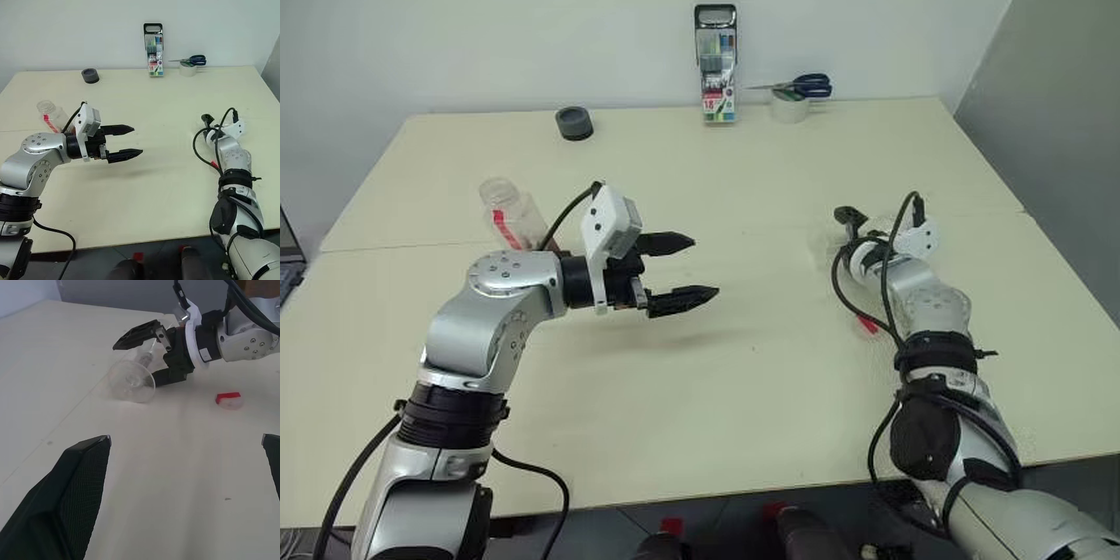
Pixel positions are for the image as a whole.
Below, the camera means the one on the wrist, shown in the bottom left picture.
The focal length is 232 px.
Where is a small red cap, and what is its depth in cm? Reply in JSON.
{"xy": [228, 399], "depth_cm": 34.4}
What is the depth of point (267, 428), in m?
0.304
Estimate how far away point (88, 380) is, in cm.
37.7
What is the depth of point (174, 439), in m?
0.286
